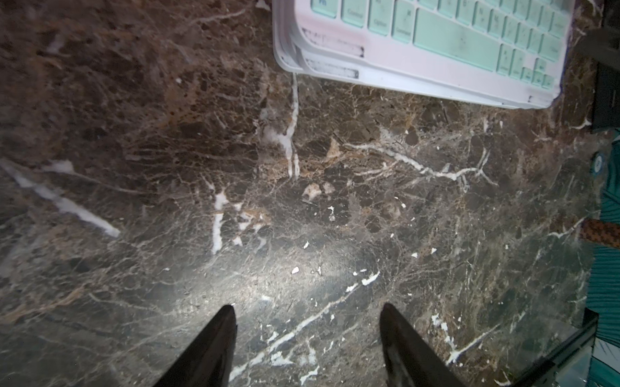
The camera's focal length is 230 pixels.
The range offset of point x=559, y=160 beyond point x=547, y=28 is 15.6 cm.
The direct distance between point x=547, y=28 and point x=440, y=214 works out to 17.3 cm.
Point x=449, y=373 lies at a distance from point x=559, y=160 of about 45.2 cm.
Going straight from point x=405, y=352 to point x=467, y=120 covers 25.1 cm.
